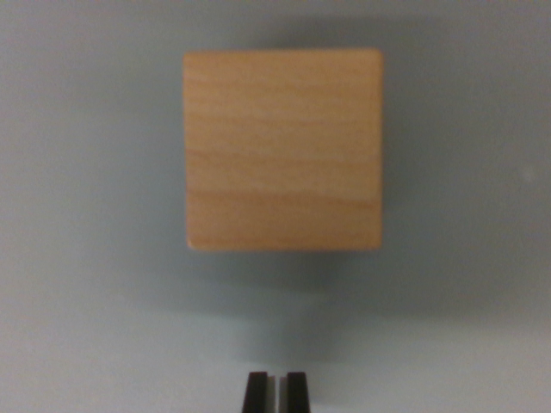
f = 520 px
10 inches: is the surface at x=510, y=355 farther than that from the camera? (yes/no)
no
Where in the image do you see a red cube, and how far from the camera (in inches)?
The camera can't see the red cube from here.
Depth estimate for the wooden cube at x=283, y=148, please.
Looking through the camera, the wooden cube at x=283, y=148 is about 4.6 inches away.
